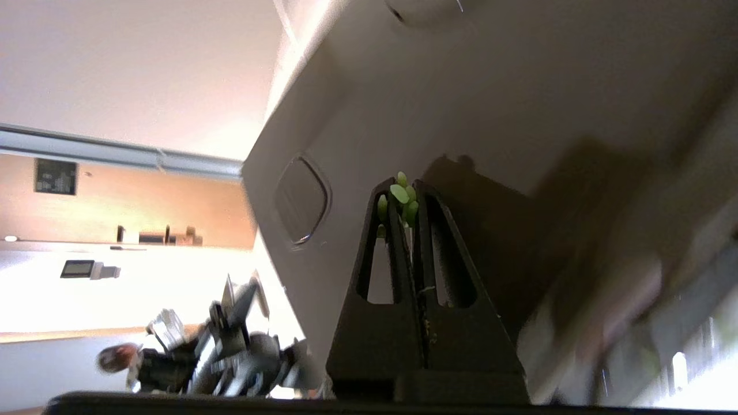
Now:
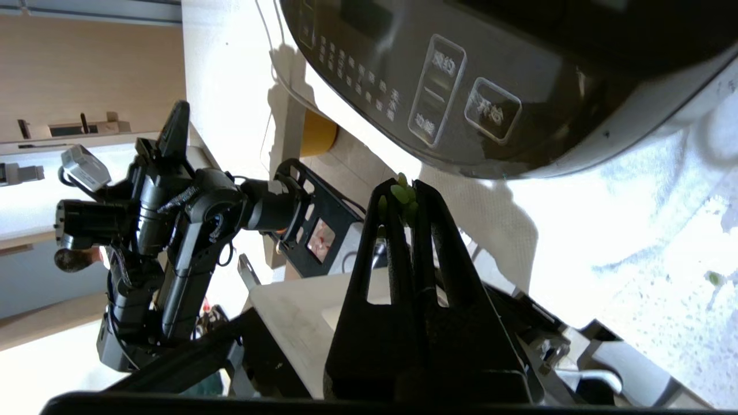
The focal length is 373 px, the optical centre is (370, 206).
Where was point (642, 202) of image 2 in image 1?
out of view
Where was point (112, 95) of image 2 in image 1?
[196, 214]
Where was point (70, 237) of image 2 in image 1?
[138, 383]
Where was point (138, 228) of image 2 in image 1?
[192, 378]
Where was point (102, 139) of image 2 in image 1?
[177, 248]
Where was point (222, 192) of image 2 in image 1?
[269, 357]
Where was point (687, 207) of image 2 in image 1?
out of view
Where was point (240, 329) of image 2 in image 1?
out of view
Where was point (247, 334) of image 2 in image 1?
out of view
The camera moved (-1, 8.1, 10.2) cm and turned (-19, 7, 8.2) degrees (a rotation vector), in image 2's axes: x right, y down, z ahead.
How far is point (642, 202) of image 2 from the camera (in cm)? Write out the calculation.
Match in image 1: out of view, so can't triangulate
Depth by eye ≈ 27.0 cm
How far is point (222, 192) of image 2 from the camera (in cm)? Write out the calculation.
Match in image 1: (269, 357)
Lens distortion: small
Corrected for the turn = (269, 357) rotated by (19, -7, -8.2) degrees = (242, 244)
Disparity in y = 244 - 192 = 52 px
Pixels from centre = 244 - 206 = 38 px
Depth = (focal length · move down - pixels from centre · move ahead) / disparity = (373 · 8.1 - 38 · 10.2) / 52 = (3021.3 - 387.6) / 52 = 2633.7 / 52 = 50.6 cm
